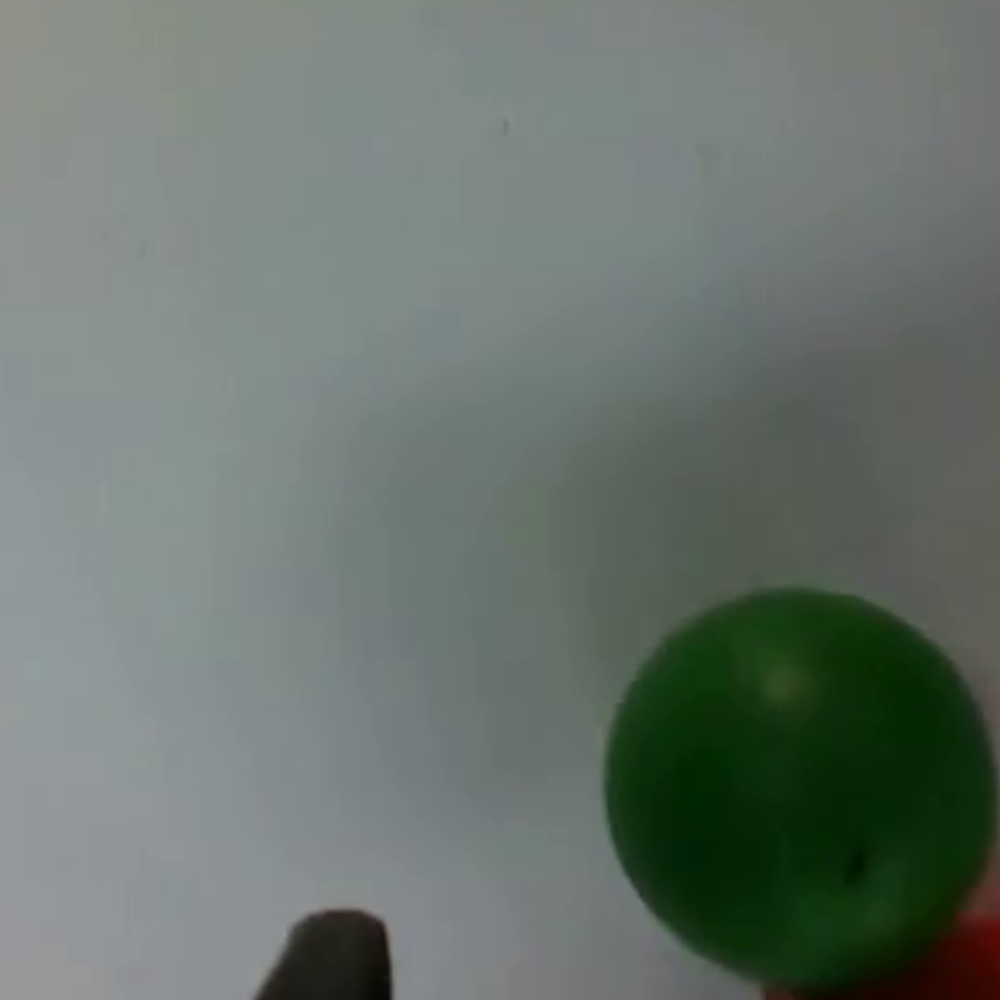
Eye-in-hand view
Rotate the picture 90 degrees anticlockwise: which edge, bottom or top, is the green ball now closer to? top
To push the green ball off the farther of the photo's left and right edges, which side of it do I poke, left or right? right
